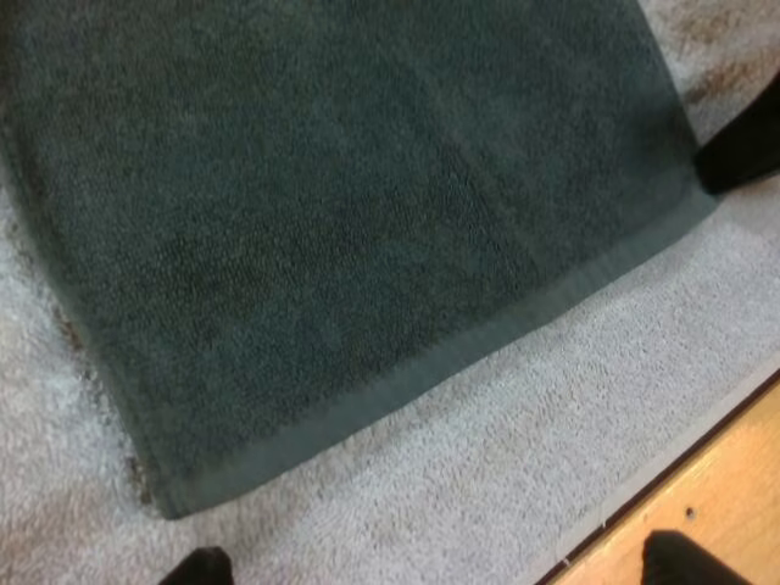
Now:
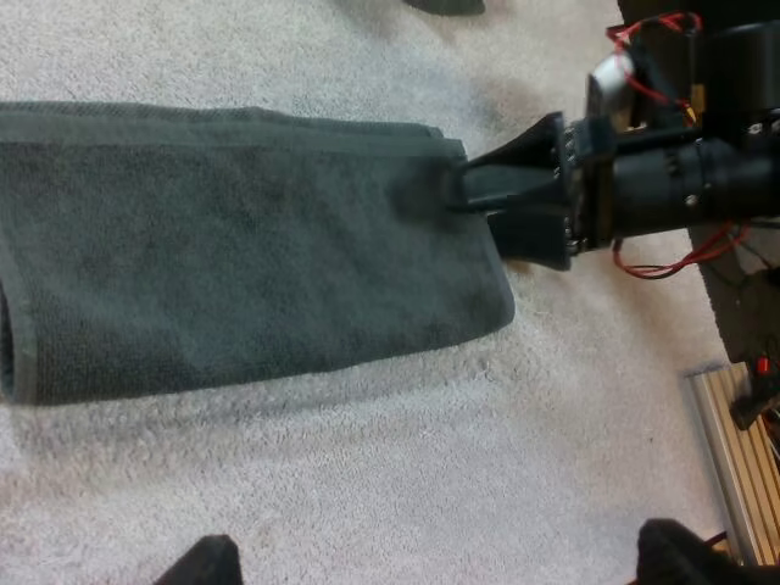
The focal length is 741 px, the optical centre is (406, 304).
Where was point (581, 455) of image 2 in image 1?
out of view
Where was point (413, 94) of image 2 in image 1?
out of view
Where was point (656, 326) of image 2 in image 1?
out of view
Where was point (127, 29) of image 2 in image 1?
out of view
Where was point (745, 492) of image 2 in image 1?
out of view
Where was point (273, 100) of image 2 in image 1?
out of view
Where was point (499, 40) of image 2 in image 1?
out of view
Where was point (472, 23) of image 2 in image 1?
out of view
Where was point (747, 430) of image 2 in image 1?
out of view
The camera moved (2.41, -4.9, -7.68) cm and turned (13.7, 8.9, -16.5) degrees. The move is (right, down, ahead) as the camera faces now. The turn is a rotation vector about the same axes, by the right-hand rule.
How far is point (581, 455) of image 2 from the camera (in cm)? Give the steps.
Same point in image 1: out of view, so can't triangulate
Estimated depth ≈ 42.6 cm
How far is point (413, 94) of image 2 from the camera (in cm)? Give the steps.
Same point in image 1: out of view, so can't triangulate
Estimated depth ≈ 39.5 cm
